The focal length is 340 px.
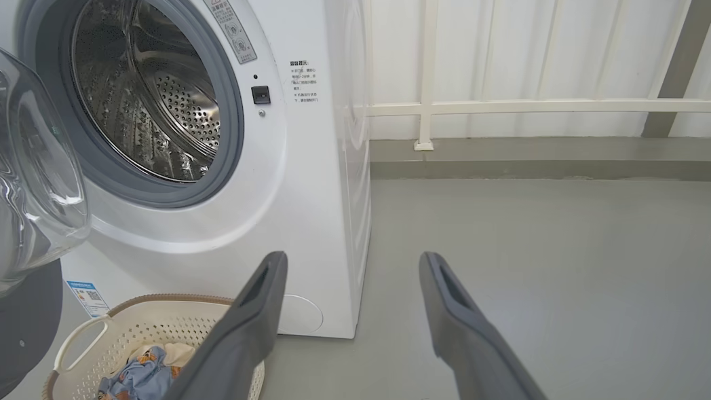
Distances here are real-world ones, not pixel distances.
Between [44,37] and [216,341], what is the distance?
0.581 m

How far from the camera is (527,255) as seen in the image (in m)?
0.819

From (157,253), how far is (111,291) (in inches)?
6.73

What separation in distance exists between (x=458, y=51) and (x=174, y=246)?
1.052 m

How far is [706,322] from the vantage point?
61.5 cm

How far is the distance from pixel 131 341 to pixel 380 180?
88.7 centimetres

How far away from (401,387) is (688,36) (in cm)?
132.5

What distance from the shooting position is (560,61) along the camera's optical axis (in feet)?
3.700

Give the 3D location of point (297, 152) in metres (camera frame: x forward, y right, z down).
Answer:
(0.431, -0.074, -0.061)

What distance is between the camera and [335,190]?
452 millimetres

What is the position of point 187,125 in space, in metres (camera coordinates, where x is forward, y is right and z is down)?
(0.783, -0.398, -0.176)

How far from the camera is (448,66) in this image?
3.856 feet

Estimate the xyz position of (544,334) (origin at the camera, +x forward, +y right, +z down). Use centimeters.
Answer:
(62.1, 34.5, 24.6)

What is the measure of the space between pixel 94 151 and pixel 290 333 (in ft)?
1.490

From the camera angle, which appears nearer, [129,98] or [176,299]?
[176,299]

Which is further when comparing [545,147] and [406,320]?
[545,147]

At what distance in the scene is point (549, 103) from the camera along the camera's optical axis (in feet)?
3.802

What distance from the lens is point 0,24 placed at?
0.402 m

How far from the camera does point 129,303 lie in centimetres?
55.5

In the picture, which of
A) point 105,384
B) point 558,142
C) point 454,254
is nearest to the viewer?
point 105,384

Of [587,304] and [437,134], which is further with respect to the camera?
[437,134]

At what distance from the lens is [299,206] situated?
0.473 m

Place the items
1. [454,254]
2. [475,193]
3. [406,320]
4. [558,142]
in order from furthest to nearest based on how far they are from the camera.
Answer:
[558,142] > [475,193] > [454,254] > [406,320]
